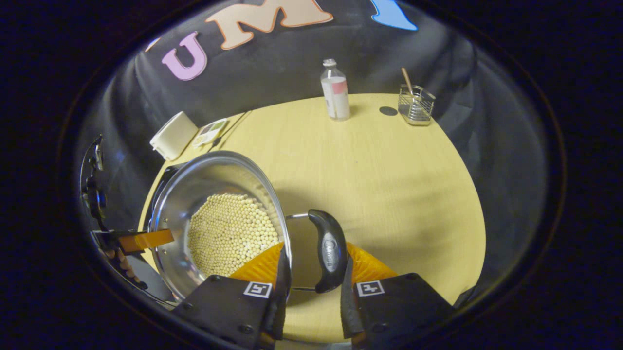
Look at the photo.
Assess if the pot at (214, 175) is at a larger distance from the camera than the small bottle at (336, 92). No.
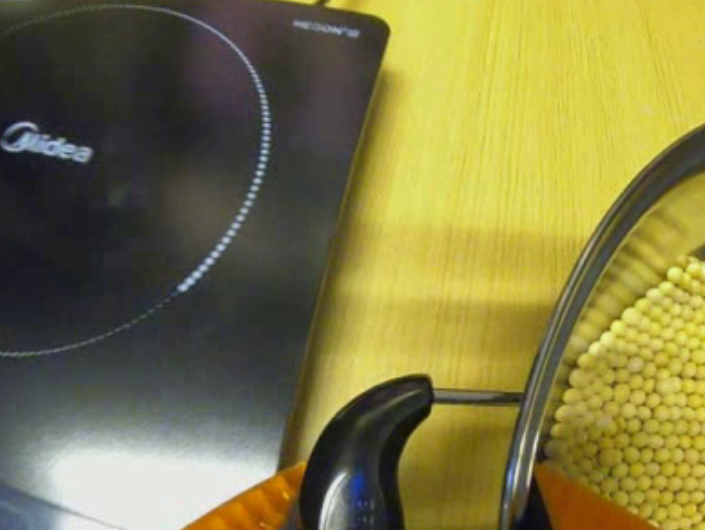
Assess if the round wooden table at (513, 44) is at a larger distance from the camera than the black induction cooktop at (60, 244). Yes.
